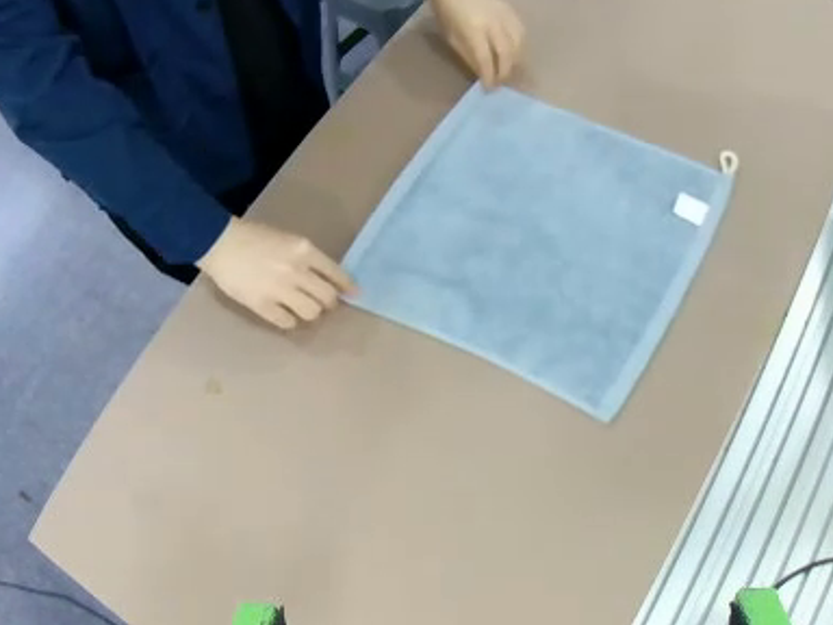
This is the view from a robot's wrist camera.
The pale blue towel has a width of 34.7 cm.
